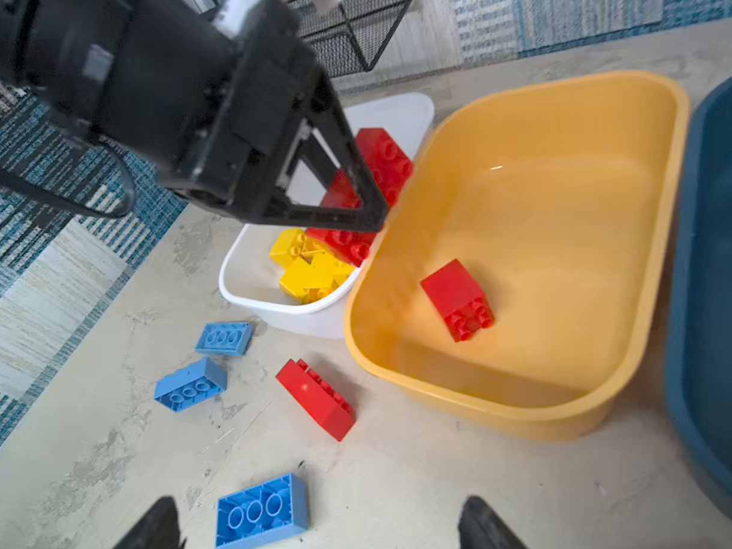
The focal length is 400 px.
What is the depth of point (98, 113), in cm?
14.5
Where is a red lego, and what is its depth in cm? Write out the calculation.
Location: (311, 392)
Opposite edges: (284, 364), (349, 429)
Size in pixels = √((349 - 284)² + (429 - 364)²) = 92 px
Physical size ≈ 6.9 cm
Distance = focal length × physical size / size in pixels = 400 × 6.9 / 92 = 30.0 cm
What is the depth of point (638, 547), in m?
0.193
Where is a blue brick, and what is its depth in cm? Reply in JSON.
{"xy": [224, 340], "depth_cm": 41.8}
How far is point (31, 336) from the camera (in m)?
0.622
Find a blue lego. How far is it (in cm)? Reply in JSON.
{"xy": [264, 514], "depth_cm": 27.8}
